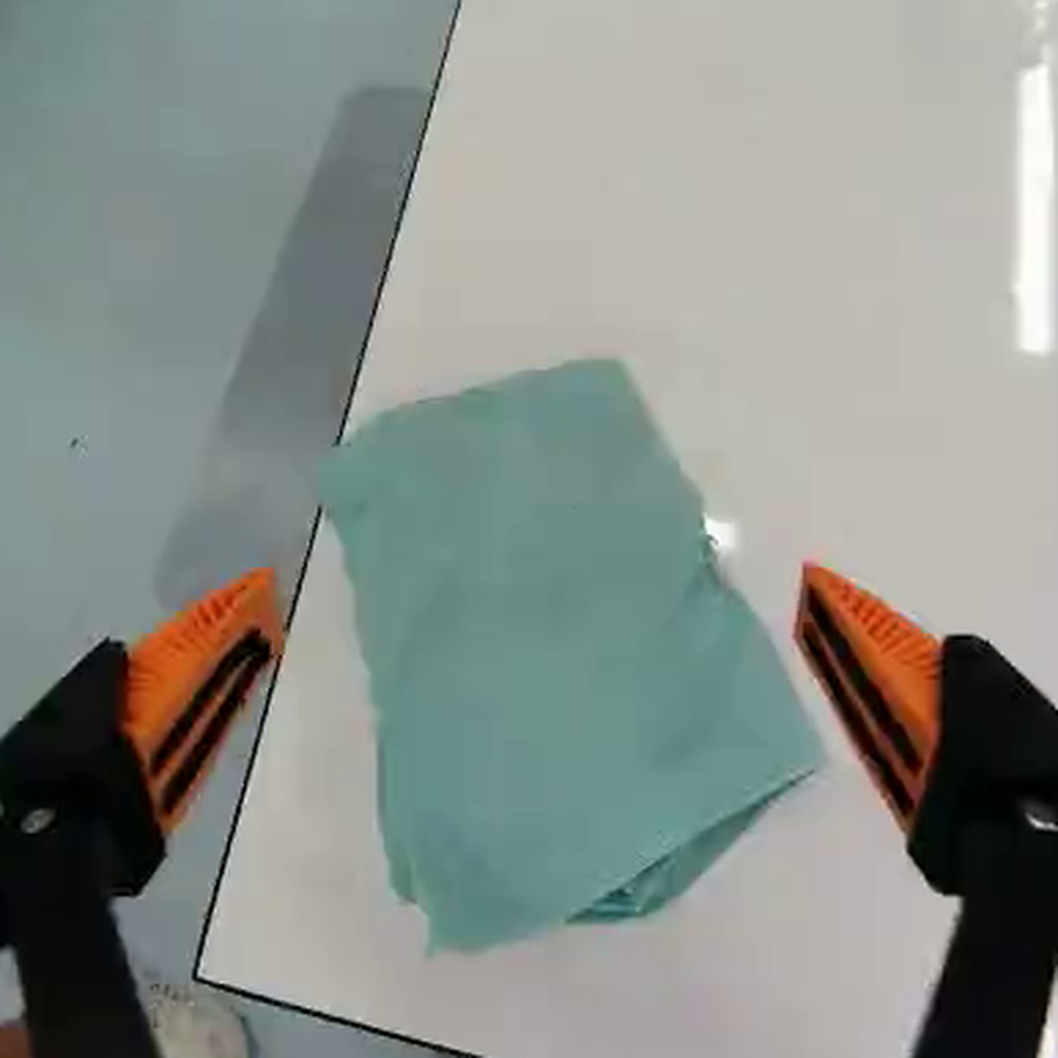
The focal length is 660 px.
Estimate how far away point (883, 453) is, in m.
0.31
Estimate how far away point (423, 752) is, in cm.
27.4
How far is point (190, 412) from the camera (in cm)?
123.5
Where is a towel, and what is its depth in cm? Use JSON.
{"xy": [544, 648], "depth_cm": 28.5}
